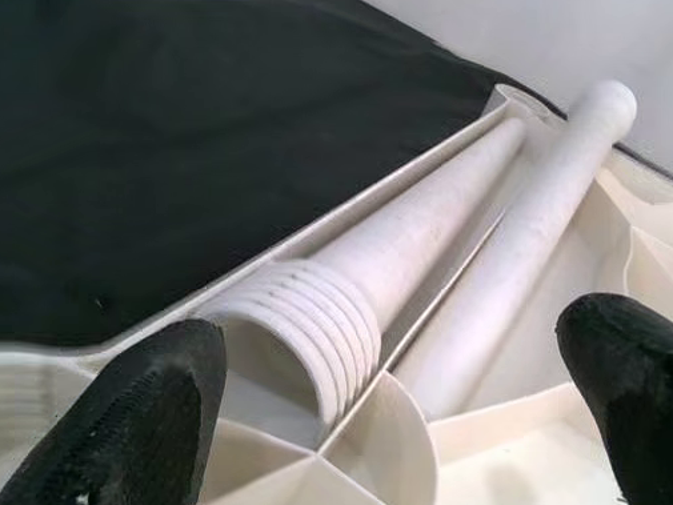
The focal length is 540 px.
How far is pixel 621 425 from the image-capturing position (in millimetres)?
80

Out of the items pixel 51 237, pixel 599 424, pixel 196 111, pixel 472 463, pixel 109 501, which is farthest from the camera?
pixel 196 111

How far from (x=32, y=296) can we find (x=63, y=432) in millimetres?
174

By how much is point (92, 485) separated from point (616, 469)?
76 mm

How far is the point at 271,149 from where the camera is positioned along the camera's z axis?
0.358 metres

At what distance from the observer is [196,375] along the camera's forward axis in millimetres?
85

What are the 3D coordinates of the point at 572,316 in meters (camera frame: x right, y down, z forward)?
(0.043, 0.012, 0.097)

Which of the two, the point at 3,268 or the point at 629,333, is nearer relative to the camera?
the point at 629,333

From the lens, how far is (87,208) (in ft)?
0.870

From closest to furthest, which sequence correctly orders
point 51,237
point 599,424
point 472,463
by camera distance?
1. point 599,424
2. point 472,463
3. point 51,237

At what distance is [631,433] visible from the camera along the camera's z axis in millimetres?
78

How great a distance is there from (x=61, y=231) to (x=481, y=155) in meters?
0.233

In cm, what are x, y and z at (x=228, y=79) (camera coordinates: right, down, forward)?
(-8.1, -13.0, 41.0)

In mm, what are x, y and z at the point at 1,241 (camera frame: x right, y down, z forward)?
(-141, -4, 232)

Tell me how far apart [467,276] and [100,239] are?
0.167 meters

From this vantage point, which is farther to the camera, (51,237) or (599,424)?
(51,237)

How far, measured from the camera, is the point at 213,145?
13.54 inches

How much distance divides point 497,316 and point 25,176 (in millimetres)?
230

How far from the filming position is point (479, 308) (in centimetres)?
20.1

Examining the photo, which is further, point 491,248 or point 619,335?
point 491,248

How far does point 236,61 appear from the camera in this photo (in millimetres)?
433

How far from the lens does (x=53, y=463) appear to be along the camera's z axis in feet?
0.203

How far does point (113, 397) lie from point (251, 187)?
0.860 ft
